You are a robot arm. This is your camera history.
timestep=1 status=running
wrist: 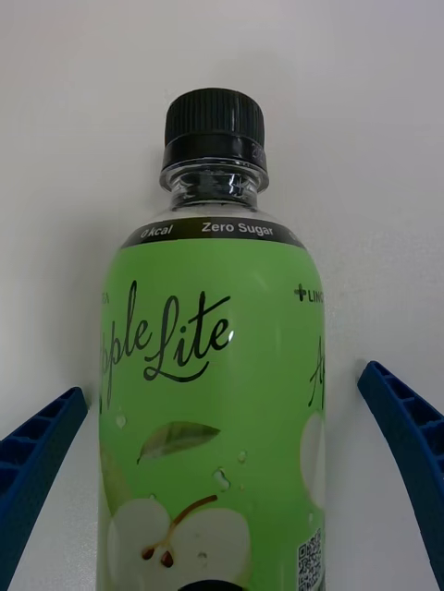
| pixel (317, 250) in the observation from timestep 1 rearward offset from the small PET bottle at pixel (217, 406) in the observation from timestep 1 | 6.2 cm |
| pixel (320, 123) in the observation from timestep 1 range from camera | 13.9 cm |
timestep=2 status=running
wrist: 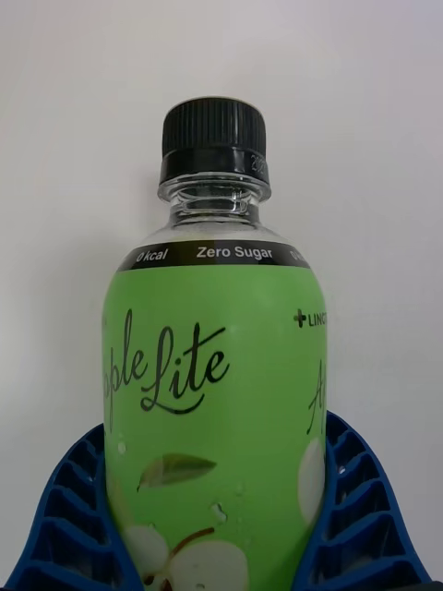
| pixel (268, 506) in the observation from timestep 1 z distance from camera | 7.8 cm |
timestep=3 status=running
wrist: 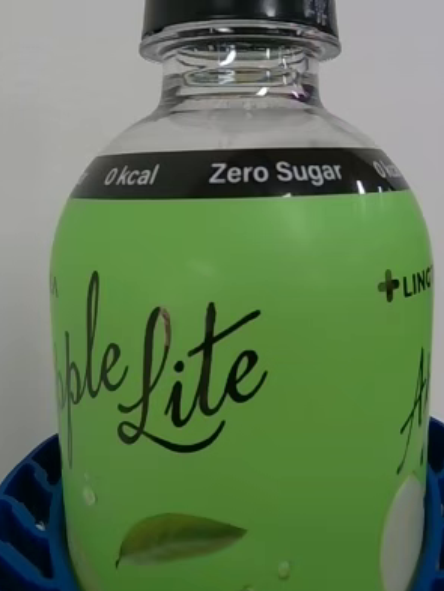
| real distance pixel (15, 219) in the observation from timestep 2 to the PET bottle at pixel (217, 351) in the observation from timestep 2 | 11.7 cm |
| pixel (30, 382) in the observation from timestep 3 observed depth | 25.4 cm |
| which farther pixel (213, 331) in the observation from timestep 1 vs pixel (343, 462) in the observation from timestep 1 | Pixel (343, 462) in the observation from timestep 1 |
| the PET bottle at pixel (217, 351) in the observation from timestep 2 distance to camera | 7.7 cm |
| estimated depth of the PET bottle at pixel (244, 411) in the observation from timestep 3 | 7.9 cm |
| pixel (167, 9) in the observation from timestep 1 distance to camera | 14.4 cm |
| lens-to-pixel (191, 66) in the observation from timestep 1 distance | 14.3 cm |
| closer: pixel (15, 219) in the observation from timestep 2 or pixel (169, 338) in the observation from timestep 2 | Pixel (169, 338) in the observation from timestep 2 |
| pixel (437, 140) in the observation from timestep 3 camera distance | 34.8 cm |
